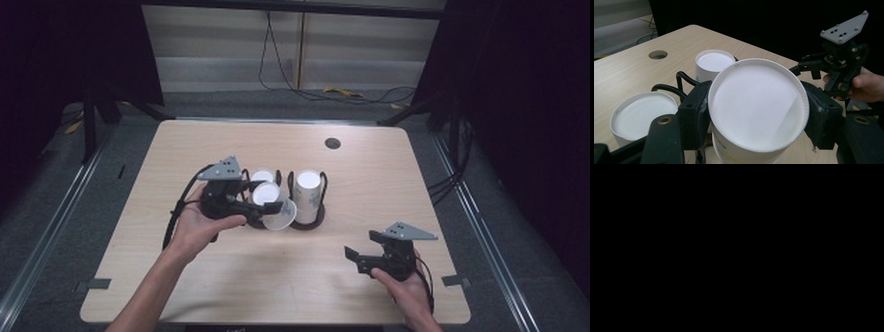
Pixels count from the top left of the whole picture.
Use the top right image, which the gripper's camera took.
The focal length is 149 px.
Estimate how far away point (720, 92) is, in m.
0.08
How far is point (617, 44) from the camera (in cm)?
154.2
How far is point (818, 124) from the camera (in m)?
0.07
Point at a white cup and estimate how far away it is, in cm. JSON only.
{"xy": [756, 110], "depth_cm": 8.1}
